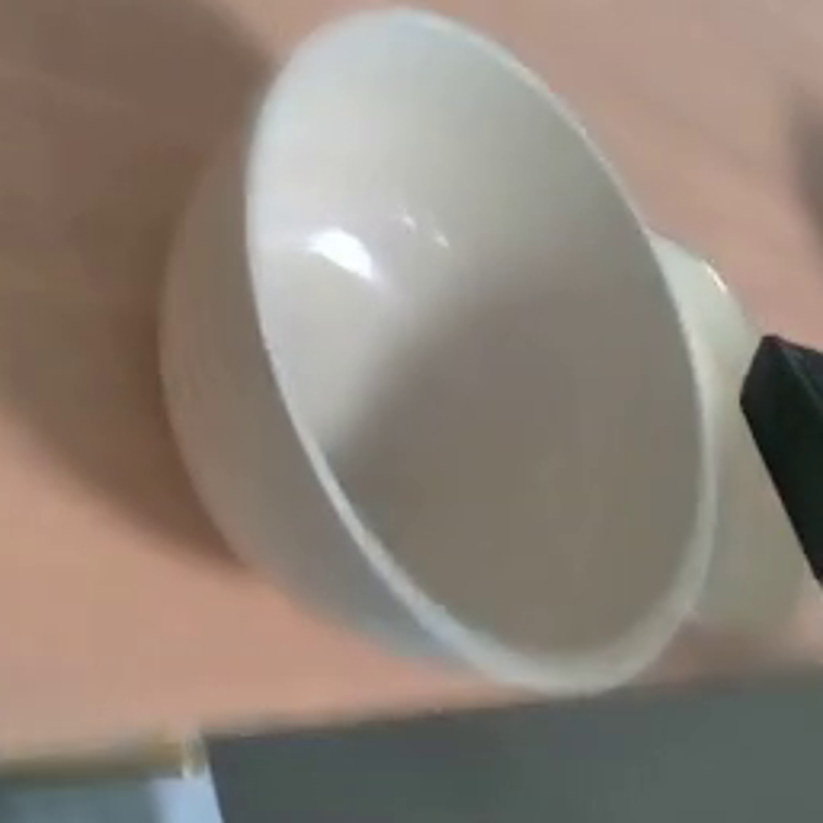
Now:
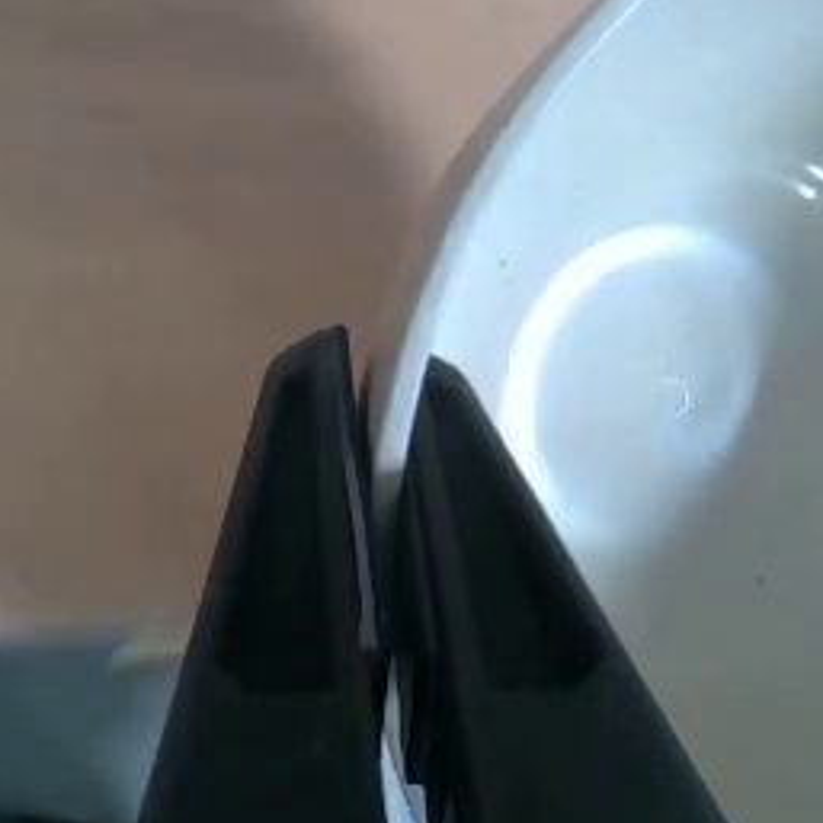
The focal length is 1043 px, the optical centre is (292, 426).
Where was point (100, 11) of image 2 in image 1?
[39, 235]
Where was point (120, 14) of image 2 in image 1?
[55, 237]
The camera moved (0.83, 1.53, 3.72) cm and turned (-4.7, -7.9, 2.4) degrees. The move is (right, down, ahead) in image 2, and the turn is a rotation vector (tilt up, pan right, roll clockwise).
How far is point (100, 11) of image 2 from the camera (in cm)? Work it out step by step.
Same point in image 1: (39, 235)
Lens distortion: small
Without the rotation = (39, 235) rotated by (4.7, 7.9, -2.4) degrees = (175, 158)
Parallax in y = 158 - 11 = 147 px
Pixels from centre = 158 - 426 = -268 px
Depth = (focal length × move down - pixels from centre × move ahead) / parallax = (1043 × 1.53 - (-268) × 3.72) / 147 = (1595.79 - (-996.96)) / 147 = 2592.75 / 147 = 17.6 cm
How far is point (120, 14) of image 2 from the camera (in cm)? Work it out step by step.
Same point in image 1: (55, 237)
Lens distortion: small
Without the rotation = (55, 237) rotated by (4.7, 7.9, -2.4) degrees = (190, 159)
Parallax in y = 159 - 14 = 145 px
Pixels from centre = 159 - 426 = -267 px
Depth = (focal length × move down - pixels from centre × move ahead) / parallax = (1043 × 1.53 - (-267) × 3.72) / 145 = (1595.79 - (-993.24)) / 145 = 2589.03 / 145 = 17.9 cm
